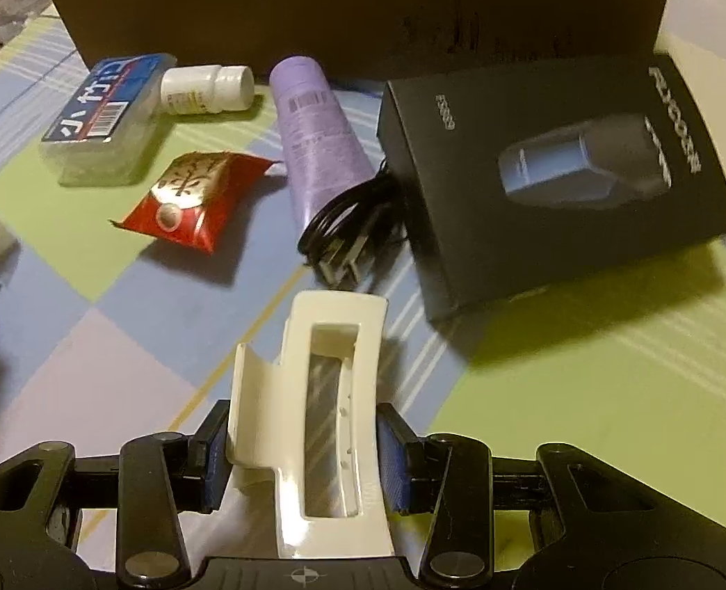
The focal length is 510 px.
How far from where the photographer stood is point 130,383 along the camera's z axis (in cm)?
18.3

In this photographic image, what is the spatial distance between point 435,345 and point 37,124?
288mm

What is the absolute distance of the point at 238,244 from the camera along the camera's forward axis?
0.21 meters

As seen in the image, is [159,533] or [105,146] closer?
[159,533]

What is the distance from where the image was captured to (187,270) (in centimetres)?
20.9

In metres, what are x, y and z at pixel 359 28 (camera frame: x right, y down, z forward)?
(0.001, -0.129, 0.230)

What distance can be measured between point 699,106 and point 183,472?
1.018 feet

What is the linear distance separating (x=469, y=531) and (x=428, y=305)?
0.12 m

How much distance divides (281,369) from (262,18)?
7.45 inches

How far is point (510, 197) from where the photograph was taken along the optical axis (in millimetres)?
154

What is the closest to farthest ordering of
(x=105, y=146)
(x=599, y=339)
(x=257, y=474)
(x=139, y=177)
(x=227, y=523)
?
(x=257, y=474), (x=227, y=523), (x=599, y=339), (x=105, y=146), (x=139, y=177)

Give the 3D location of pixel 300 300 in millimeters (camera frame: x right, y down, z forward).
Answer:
(-18, 2, 149)

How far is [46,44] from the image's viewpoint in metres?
0.34

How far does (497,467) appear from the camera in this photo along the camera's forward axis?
0.09m

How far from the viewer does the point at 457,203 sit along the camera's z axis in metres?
0.15

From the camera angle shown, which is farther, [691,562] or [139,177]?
[139,177]

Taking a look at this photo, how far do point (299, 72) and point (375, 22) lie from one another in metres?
0.04

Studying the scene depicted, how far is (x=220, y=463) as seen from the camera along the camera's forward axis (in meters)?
0.11

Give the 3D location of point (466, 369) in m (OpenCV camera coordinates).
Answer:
(0.037, 0.026, 0.179)

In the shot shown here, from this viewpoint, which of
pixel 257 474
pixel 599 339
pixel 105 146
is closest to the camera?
pixel 257 474

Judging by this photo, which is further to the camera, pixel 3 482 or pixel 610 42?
pixel 610 42

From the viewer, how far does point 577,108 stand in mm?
161

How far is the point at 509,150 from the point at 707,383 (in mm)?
118
